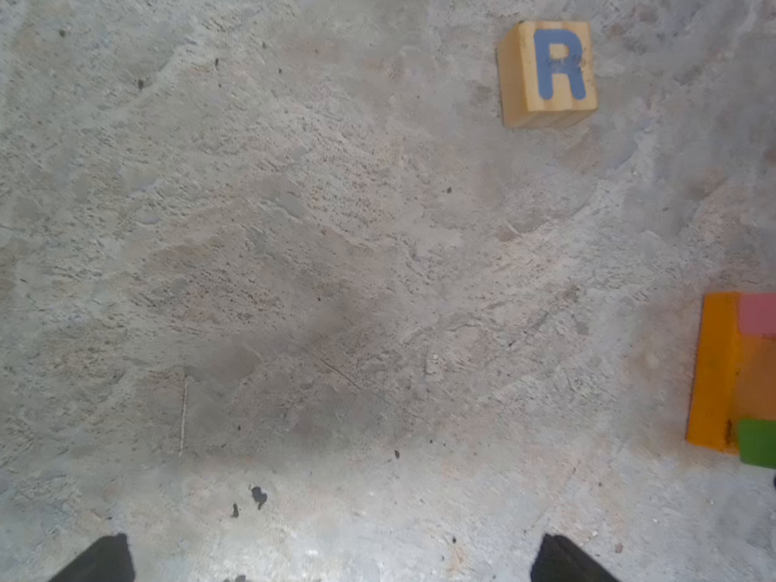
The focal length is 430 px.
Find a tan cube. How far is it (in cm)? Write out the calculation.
Pixel: (549, 93)
Edge pixels: (500, 77), (592, 69)
Span in pixels = √((592 - 500)² + (77 - 69)²) = 92 px
True span ≈ 3.2 cm
Depth = focal length · true span / span in pixels = 430 · 3.2 / 92 = 15.0 cm
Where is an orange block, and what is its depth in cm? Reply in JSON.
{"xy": [742, 369], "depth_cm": 16.5}
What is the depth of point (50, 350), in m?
0.136
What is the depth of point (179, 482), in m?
0.141
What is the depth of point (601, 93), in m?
0.174
